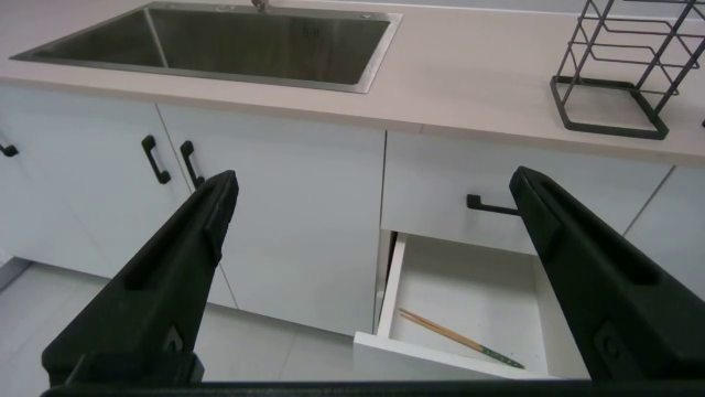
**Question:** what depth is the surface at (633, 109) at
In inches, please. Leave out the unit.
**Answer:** 20.4

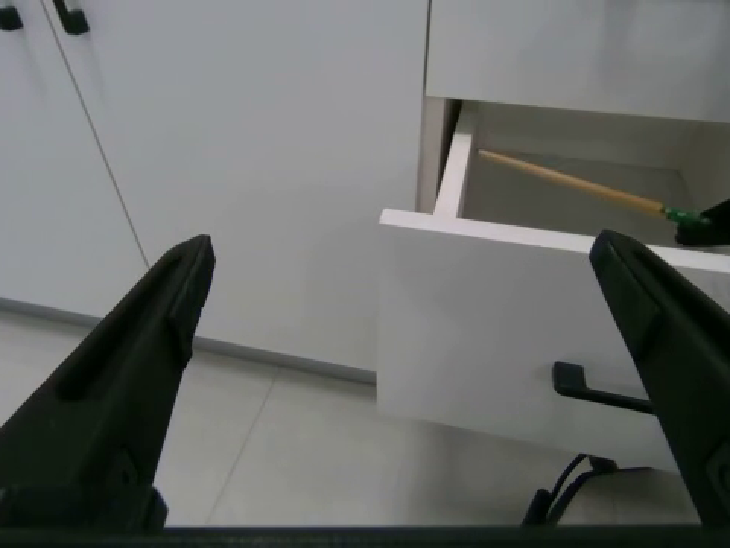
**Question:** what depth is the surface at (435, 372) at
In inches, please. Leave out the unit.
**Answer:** 15.8

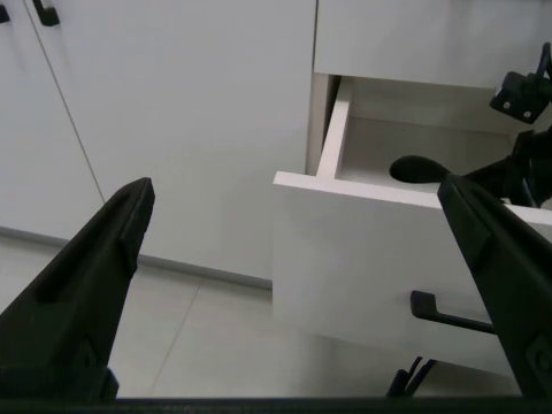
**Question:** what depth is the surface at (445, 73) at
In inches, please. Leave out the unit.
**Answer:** 17.3

